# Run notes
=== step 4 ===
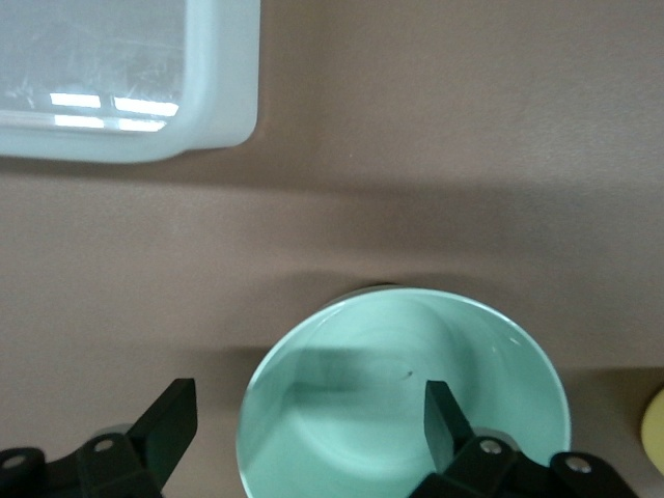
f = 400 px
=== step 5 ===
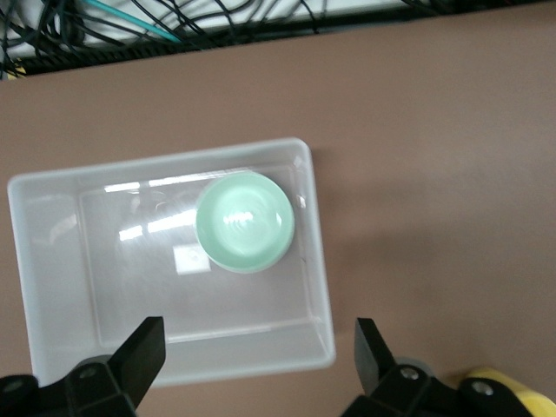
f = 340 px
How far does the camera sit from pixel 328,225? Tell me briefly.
Approximately 17.4 inches.
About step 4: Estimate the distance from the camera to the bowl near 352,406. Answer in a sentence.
I'd estimate 7.0 inches.
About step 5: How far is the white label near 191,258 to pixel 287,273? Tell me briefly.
About 5.0 inches apart.
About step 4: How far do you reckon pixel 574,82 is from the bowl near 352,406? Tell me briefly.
Around 6.3 inches, point to point.
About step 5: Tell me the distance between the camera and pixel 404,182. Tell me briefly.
Looks like 17.4 inches.
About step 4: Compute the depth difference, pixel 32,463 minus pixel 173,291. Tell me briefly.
Approximately -2.7 inches.
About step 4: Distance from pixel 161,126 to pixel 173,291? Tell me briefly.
Just about 2.6 inches.
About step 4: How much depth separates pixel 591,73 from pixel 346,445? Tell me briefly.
Estimated 1.0 inches.
